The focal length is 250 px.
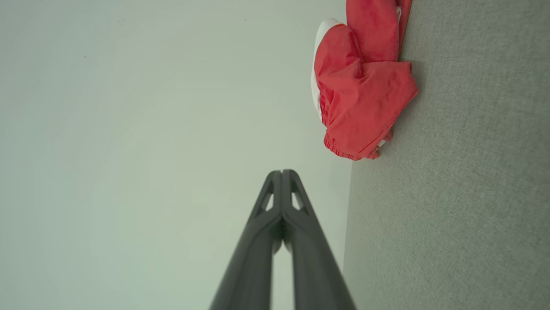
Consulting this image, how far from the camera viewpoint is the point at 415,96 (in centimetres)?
21.1

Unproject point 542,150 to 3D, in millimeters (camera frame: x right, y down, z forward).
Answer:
(131, -2, 119)

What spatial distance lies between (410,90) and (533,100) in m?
0.094

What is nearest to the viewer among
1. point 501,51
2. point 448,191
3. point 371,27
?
point 501,51

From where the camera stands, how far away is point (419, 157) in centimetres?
21.1

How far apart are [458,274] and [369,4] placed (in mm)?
247

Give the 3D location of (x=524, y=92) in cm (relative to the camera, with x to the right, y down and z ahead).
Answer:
(12.6, -3.2, 12.4)

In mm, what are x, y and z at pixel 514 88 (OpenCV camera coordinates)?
(125, -34, 129)

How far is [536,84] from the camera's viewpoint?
0.388ft

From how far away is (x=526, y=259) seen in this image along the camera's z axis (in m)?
0.133

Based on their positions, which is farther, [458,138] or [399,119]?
[399,119]

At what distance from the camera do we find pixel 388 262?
0.928 feet

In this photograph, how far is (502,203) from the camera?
0.470 ft

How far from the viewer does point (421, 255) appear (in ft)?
0.722

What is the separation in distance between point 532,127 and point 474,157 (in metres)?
0.039

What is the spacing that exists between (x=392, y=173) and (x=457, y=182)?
82 mm

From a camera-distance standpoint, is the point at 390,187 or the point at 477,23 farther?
the point at 390,187

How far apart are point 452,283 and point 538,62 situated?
160 millimetres

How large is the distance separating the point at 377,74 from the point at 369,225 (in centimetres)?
19.0

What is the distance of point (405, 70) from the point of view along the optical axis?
0.211m

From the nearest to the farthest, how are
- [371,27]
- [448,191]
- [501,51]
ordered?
[501,51] → [448,191] → [371,27]

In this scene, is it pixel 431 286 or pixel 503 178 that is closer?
pixel 503 178

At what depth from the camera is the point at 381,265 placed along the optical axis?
0.300m
